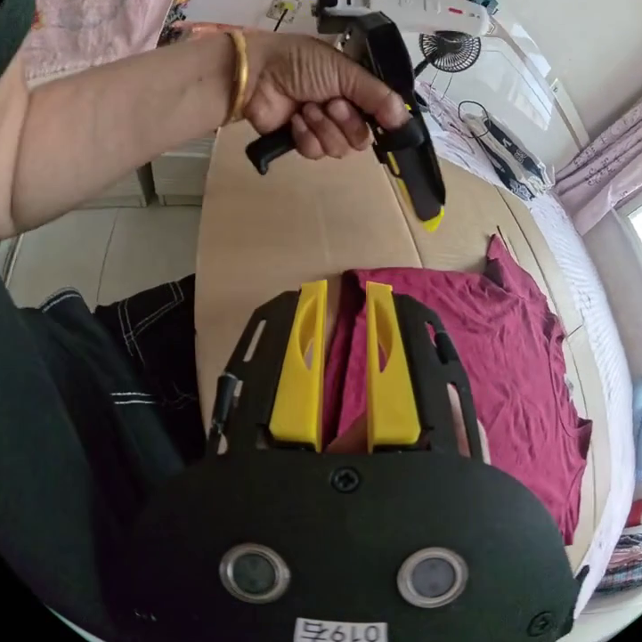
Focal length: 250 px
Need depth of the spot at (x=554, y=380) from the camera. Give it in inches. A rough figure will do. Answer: ~12 inches
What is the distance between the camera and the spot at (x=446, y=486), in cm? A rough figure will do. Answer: ~4 centimetres
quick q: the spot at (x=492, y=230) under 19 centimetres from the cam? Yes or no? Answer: no
